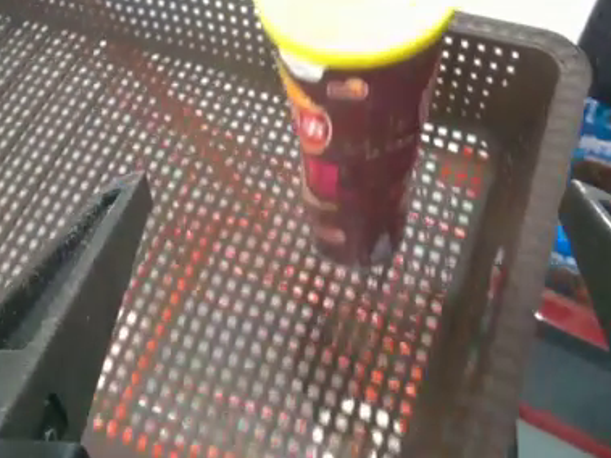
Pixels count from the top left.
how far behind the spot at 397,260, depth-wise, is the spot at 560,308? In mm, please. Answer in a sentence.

Behind the spot at 397,260, at a greater camera distance, sits the spot at 560,308, by 262 mm.

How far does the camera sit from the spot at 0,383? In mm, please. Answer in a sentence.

The range from the camera to the spot at 0,383 is 73 mm.

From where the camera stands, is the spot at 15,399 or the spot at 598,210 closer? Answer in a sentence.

Between the spot at 15,399 and the spot at 598,210, the one closer to the camera is the spot at 15,399.

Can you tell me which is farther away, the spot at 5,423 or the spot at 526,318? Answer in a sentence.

Between the spot at 5,423 and the spot at 526,318, the object deeper in the scene is the spot at 526,318.

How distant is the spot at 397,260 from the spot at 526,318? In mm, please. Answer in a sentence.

Measured in 3D, the distance from the spot at 526,318 to the spot at 397,260 is 108 mm.

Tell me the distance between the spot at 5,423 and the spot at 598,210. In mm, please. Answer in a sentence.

The spot at 598,210 lies at a distance from the spot at 5,423 of about 113 mm.

